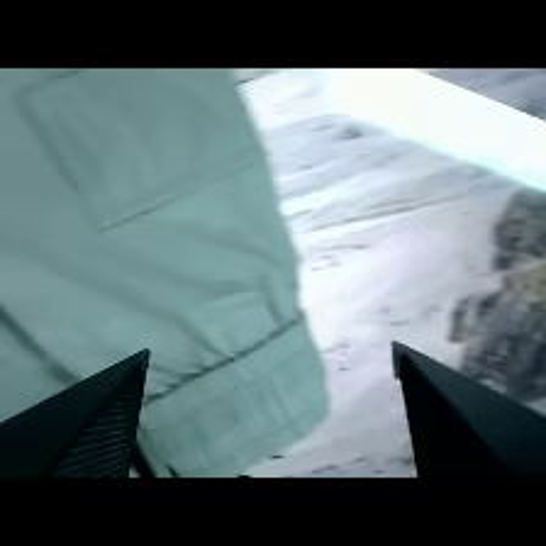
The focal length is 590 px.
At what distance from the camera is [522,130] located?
1.121 feet

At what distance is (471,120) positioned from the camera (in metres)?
0.338

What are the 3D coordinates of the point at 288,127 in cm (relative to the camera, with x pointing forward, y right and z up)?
(32.5, 1.9, 8.6)

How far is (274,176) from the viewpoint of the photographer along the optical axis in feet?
1.066

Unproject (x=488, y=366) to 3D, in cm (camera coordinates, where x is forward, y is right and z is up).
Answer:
(34.3, 13.7, -5.0)

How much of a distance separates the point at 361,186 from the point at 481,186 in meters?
0.071

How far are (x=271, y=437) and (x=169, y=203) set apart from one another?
143 millimetres

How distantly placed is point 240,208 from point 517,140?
0.168 m

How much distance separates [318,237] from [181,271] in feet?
0.258

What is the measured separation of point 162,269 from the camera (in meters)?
0.318

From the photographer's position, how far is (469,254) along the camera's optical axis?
0.342 metres

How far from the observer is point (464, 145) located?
1.108 feet

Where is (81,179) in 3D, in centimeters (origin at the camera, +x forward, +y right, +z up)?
(31.1, -9.2, 5.5)

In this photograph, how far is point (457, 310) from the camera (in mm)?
341

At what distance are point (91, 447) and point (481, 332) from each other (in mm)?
287

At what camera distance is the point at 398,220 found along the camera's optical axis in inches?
13.22

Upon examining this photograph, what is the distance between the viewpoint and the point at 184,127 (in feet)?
1.037

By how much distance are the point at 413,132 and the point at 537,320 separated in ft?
0.437
